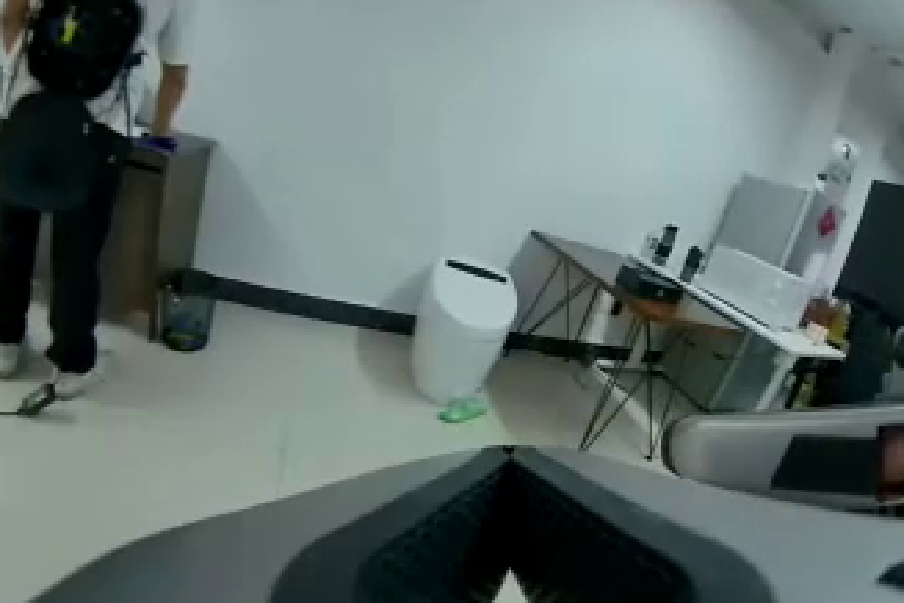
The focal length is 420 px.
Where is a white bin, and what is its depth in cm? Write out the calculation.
Position in the image: (465, 333)
Endpoints: (415, 331), (501, 352)
Apparent size = √((501 - 415)² + (352 - 331)²) = 89 px
Real size ≈ 35.7 cm
Distance = focal length · real size / apparent size = 420 · 35.7 / 89 = 168.5 cm
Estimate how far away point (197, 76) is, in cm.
149.4
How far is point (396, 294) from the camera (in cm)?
207.9
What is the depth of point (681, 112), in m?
2.295
